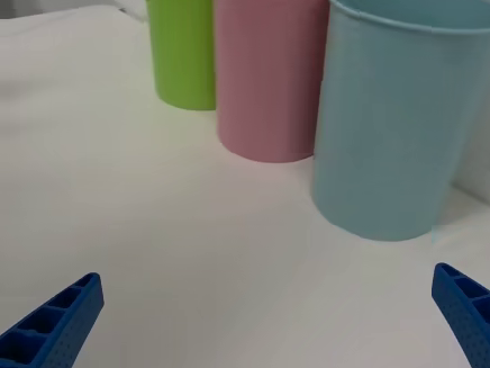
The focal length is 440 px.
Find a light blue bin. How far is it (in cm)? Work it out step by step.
Location: (404, 131)
Edges: (319, 104), (476, 119)
Span in pixels = √((476 - 319)² + (119 - 104)²) = 158 px
Real span ≈ 14.4 cm
Depth = focal length × real span / span in pixels = 440 × 14.4 / 158 = 40.1 cm
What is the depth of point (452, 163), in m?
0.410
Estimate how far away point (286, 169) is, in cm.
54.6
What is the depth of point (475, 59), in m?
0.339
